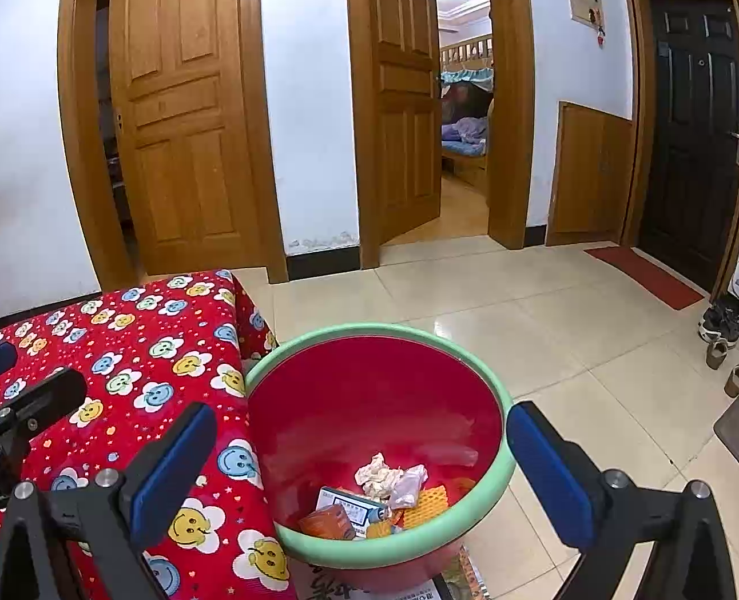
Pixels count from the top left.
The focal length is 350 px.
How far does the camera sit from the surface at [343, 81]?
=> 127.3 cm
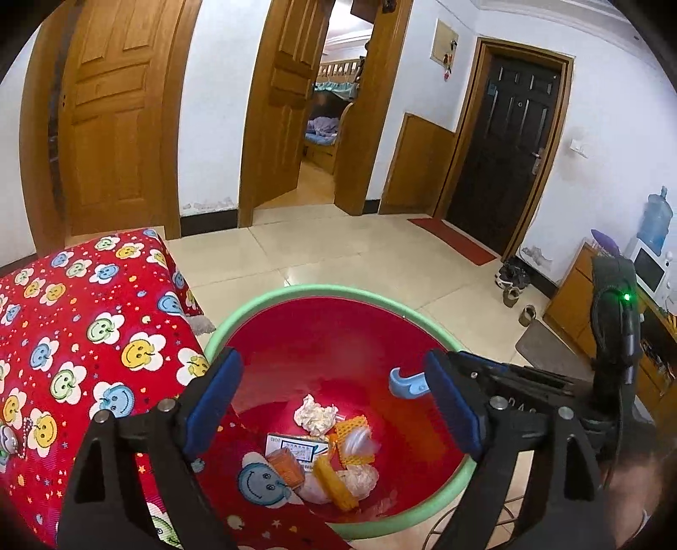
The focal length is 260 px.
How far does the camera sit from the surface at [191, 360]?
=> 15.5 cm
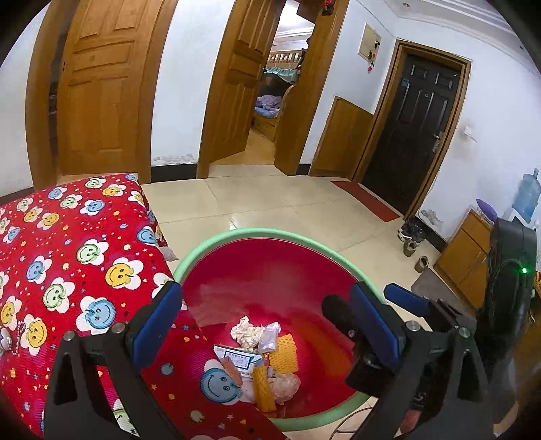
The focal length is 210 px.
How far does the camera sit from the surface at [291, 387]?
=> 27.9 cm
